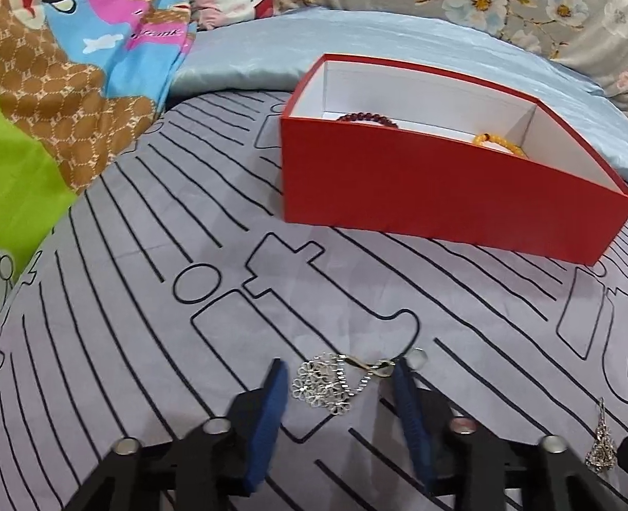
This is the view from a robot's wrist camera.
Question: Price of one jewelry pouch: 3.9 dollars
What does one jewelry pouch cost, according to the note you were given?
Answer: One jewelry pouch costs 3.9 dollars.

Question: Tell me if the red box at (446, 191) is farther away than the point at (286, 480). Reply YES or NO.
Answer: YES.

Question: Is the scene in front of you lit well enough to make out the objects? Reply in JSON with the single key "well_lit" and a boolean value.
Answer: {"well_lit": true}

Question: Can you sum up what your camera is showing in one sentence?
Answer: Two gripper fingers are positioned around a small pile of silver chain jewelry on a grey patterned sheet, with an open red box holding beaded bands behind it.

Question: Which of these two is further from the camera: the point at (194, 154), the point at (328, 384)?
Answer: The point at (194, 154).

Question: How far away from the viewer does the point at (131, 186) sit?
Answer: 21.5 cm.

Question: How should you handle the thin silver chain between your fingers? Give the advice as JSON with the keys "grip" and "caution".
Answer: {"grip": "gentle pinch", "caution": "lift slowly so the chain does not snag or tangle"}

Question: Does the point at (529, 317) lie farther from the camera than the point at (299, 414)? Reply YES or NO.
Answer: YES.

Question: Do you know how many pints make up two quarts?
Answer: Four pints

